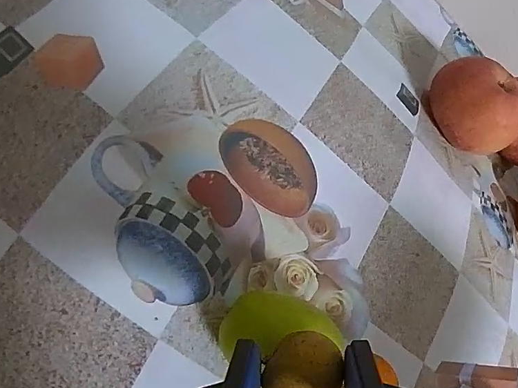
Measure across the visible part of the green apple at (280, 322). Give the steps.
Real size: about 4.1 cm
Edge pixels: (219, 325), (333, 321)
Apparent size = sqrt((333 - 219)^2 + (325 - 321)^2) = 114 px
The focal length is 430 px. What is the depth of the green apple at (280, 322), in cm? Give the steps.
Depth = focal length * real size / apparent size = 430 * 4.1 / 114 = 15.5 cm
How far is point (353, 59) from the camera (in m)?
0.243
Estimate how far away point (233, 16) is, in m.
0.199
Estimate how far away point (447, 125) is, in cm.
26.6
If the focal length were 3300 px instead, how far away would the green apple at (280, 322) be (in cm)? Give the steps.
Depth = focal length * real size / apparent size = 3300 * 4.1 / 114 = 118.7 cm
